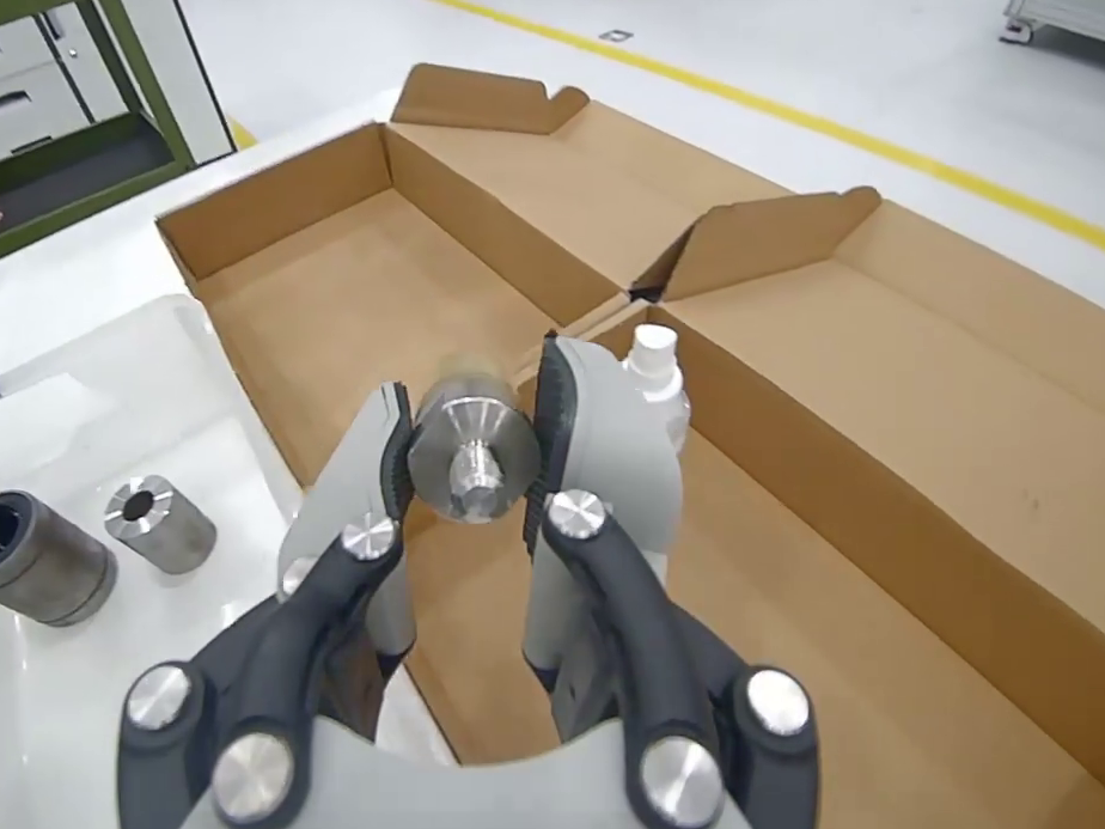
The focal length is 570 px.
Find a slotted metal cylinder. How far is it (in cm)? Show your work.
Position in the image: (156, 525)
Opposite edges: (117, 491), (206, 558)
Apparent span = sqrt((206 - 117)^2 + (558 - 491)^2) = 111 px
Actual span: about 6.1 cm
Depth = focal length * actual span / apparent span = 570 * 6.1 / 111 = 31.3 cm
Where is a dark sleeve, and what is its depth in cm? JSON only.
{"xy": [29, 564], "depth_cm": 28.1}
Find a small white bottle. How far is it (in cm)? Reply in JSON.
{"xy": [655, 361], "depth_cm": 22.1}
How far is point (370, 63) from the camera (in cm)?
241.9
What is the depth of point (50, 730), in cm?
28.7
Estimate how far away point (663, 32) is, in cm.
236.1
